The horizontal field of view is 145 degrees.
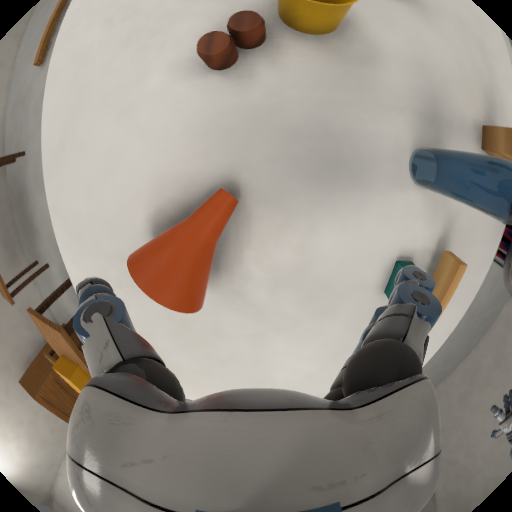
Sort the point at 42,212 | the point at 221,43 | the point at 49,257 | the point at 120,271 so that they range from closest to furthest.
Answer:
the point at 221,43 < the point at 120,271 < the point at 42,212 < the point at 49,257

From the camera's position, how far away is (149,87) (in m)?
0.17

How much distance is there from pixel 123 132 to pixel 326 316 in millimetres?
414

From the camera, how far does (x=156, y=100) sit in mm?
176

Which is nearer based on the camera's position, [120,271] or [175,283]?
[175,283]

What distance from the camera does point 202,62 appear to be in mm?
152

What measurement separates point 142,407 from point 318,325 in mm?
330

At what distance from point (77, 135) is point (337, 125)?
0.38m

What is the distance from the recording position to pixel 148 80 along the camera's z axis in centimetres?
16.1

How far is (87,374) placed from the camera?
1.10m

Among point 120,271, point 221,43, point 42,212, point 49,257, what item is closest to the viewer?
point 221,43

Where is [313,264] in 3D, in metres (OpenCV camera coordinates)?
(0.078, 0.012, 0.265)

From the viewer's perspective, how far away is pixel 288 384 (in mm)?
429

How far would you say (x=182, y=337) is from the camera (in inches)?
14.47

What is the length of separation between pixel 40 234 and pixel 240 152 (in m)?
2.82

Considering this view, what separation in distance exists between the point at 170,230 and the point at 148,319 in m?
0.25

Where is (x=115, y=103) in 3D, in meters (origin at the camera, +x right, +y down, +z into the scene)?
(-0.194, -0.211, 0.173)

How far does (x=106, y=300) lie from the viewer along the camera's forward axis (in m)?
0.07

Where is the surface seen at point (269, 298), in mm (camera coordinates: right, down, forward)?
(20, 64, 299)

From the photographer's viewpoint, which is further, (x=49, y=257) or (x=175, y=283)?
(x=49, y=257)

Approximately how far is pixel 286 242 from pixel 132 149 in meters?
0.24

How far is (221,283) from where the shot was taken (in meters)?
0.29
